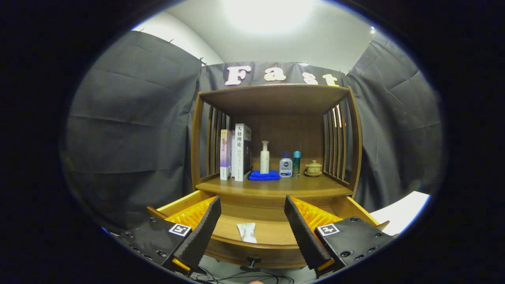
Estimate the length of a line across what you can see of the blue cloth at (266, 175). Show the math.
Physical size ≈ 12.4 cm
Edge pixels: (249, 175), (279, 175)
Size in pixels = 279 - 249 = 30 px
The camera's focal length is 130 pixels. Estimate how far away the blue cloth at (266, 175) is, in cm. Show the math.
Distance = focal length · physical size / size in pixels = 130 · 12.4 / 30 = 53.7 cm
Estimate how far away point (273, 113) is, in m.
0.658
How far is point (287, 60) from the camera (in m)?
1.817
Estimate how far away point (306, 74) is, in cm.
121.8
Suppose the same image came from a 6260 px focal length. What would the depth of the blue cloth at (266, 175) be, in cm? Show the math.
Distance = focal length · physical size / size in pixels = 6260 · 12.4 / 30 = 2587.5 cm
